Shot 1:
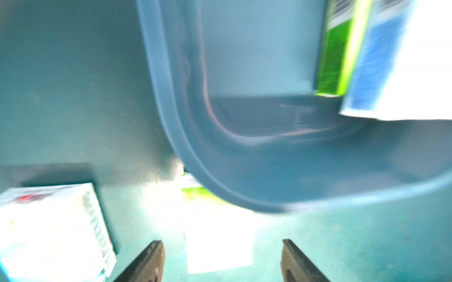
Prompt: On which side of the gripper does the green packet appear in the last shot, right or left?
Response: right

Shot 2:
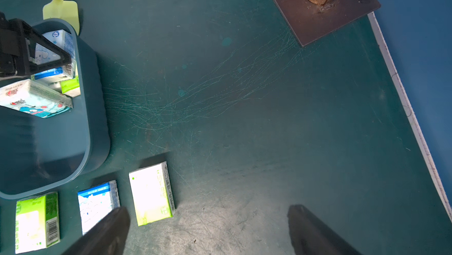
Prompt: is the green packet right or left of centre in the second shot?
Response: left

